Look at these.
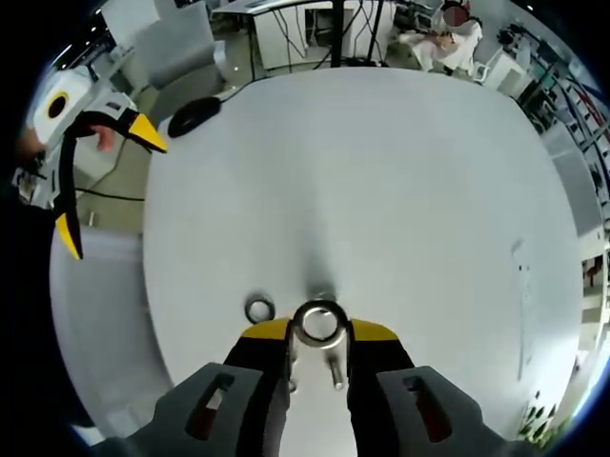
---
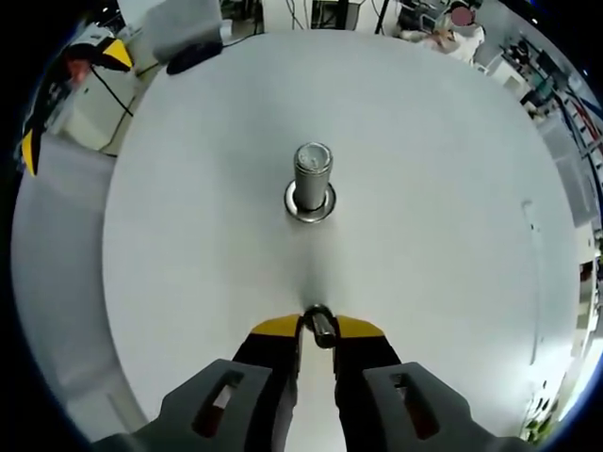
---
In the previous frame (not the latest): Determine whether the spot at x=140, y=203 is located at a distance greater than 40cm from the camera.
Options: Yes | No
Yes
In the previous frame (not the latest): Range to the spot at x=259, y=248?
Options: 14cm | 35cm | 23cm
23cm
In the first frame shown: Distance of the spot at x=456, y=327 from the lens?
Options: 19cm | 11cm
19cm
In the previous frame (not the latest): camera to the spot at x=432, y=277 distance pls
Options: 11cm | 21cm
21cm
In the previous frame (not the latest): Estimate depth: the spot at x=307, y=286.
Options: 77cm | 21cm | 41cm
21cm
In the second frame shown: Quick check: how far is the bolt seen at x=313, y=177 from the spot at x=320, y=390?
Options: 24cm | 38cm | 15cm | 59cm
15cm
